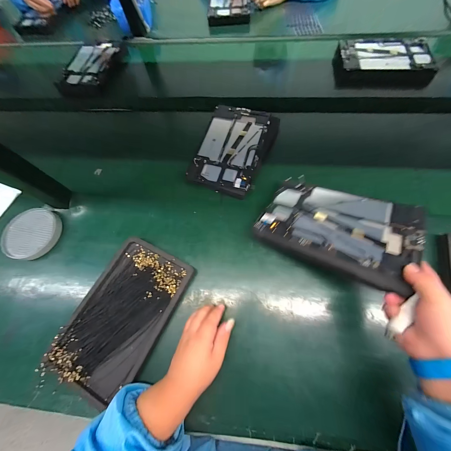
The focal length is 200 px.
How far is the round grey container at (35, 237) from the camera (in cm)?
42.7
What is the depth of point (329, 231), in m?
0.337
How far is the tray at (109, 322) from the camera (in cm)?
35.3
